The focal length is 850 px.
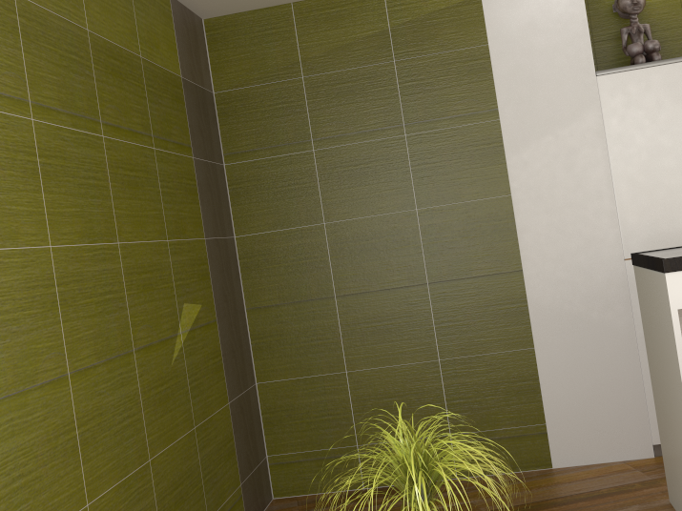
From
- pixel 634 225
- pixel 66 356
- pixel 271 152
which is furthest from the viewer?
pixel 271 152

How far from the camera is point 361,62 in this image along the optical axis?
15.3 ft

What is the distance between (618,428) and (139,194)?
2.78 metres

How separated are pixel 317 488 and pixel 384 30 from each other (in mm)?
2582

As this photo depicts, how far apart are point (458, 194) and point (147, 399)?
2095 millimetres

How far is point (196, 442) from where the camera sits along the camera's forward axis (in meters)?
3.79

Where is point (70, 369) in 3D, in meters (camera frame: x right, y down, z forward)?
(-0.87, 0.37, 2.76)

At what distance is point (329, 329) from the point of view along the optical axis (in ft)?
15.6

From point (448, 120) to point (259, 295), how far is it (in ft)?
4.72

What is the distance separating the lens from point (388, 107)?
465 cm

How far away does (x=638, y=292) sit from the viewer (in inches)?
149

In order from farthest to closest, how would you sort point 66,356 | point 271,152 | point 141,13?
point 271,152, point 141,13, point 66,356

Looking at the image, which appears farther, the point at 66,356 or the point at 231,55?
the point at 231,55

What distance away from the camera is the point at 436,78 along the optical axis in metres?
4.60

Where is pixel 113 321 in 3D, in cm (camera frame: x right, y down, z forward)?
(-83, 24, 312)

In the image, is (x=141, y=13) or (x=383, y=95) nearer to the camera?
(x=141, y=13)

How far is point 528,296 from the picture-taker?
4571mm

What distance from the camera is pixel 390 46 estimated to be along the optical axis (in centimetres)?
463

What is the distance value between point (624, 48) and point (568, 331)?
1651 millimetres

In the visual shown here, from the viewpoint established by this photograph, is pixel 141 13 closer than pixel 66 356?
No

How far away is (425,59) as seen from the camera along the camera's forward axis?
181 inches

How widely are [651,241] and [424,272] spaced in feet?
3.98

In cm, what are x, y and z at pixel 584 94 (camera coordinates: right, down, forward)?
(131, -86, 449)
